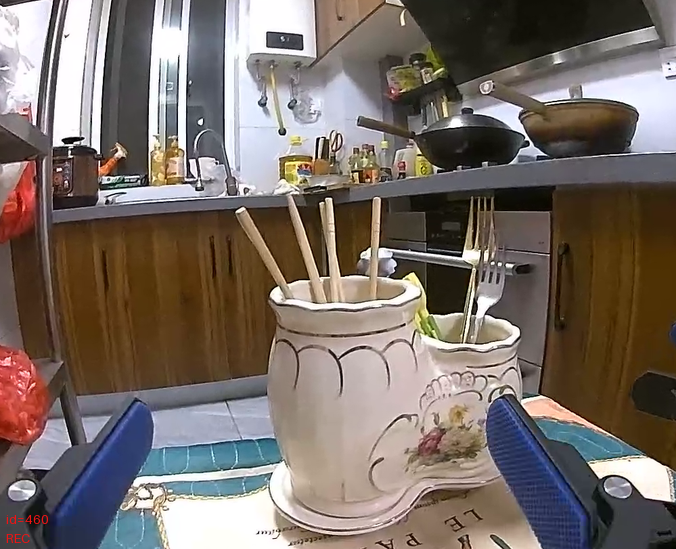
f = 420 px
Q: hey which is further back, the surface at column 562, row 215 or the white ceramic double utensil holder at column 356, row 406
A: The surface at column 562, row 215
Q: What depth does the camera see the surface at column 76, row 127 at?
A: 1.55 m
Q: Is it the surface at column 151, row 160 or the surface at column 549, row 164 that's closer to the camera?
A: The surface at column 549, row 164
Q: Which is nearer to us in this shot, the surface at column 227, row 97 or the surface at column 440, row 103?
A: The surface at column 440, row 103
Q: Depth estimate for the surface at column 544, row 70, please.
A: 1.14 m
